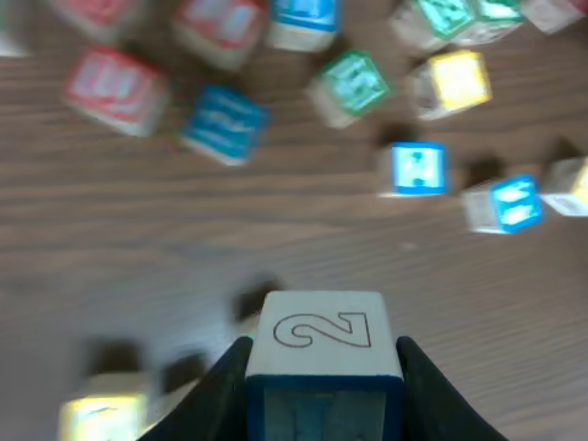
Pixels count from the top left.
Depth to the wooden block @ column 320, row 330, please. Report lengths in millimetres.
87

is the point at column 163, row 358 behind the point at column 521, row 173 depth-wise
no

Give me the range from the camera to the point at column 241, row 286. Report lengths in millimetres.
237

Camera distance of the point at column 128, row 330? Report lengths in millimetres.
226

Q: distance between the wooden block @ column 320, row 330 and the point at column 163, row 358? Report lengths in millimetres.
172

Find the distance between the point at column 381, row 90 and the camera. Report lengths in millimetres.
220

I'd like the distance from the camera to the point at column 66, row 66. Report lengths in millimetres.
218

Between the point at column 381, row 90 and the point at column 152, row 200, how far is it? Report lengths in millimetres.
142

